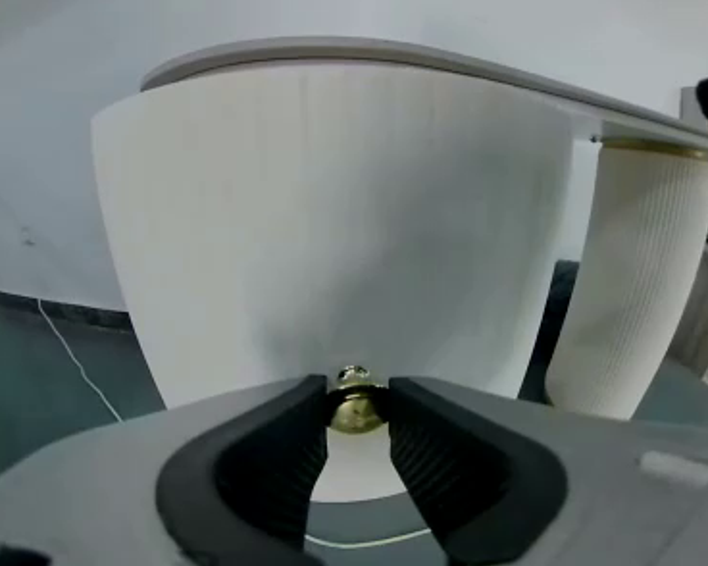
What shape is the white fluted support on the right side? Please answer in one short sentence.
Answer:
It looks like a rounded column with vertical grooves.
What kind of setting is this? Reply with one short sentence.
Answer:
It is an indoor room with a pale piece of furniture in front of a plain light wall.
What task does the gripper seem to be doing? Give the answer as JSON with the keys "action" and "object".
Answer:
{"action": "gripping, perhaps to pull something open or closed", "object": "gold-coloured knob on a pale furniture panel"}
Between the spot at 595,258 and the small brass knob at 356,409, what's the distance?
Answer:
~73.5 centimetres
